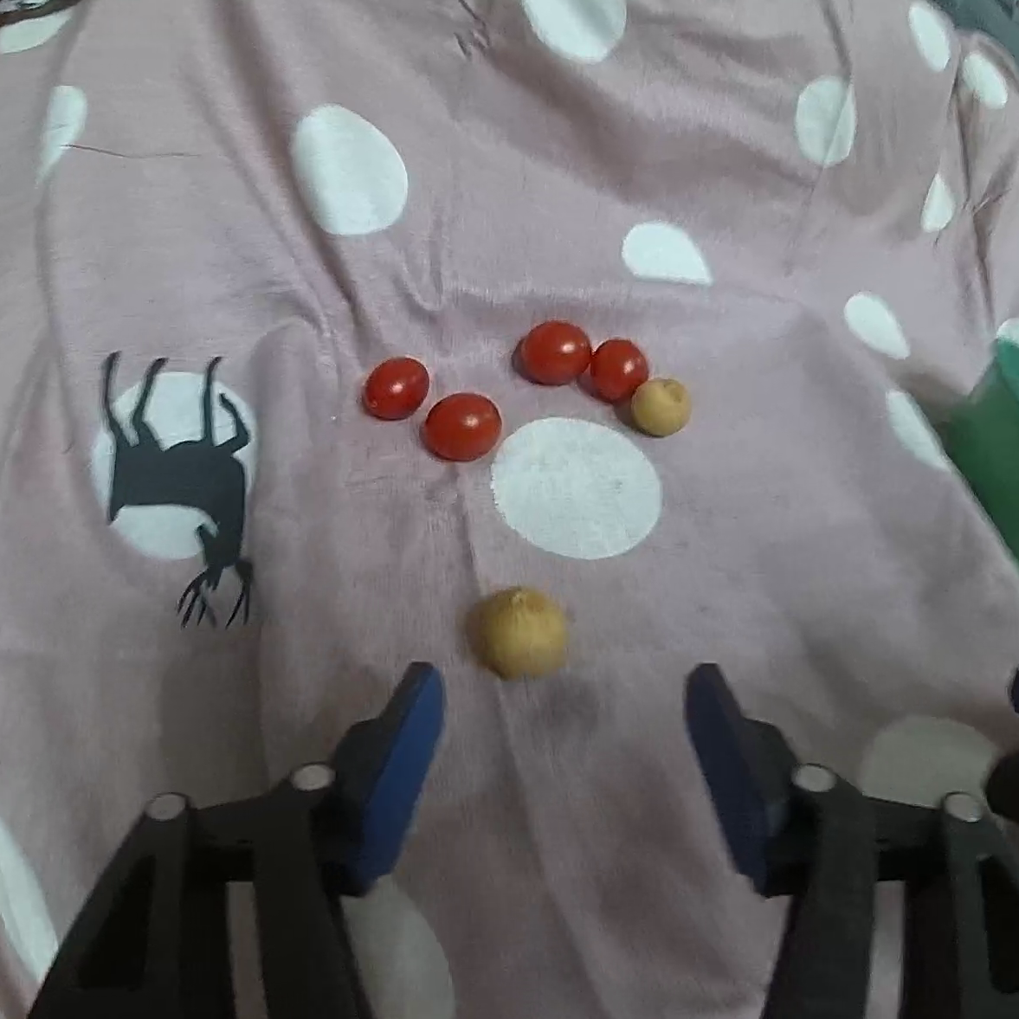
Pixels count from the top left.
| lens-to-yellow-green fruit at pixel x=660, y=406 distance | 21.8 cm |
| the yellow-green fruit at pixel x=660, y=406 measured width | 2.6 cm |
| the pink polka-dot blanket at pixel x=809, y=191 camera range | 30.0 cm |
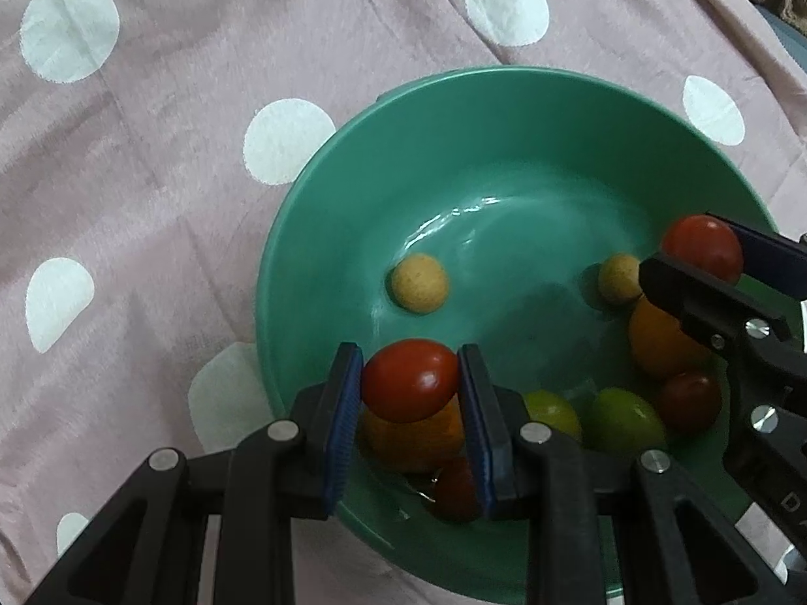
| lens-to-green bowl at pixel x=516, y=175 distance | 21.1 cm |
| the small yellow fruit at pixel x=418, y=278 measured width | 2.8 cm |
| the small yellow fruit at pixel x=418, y=278 camera range | 18.2 cm |
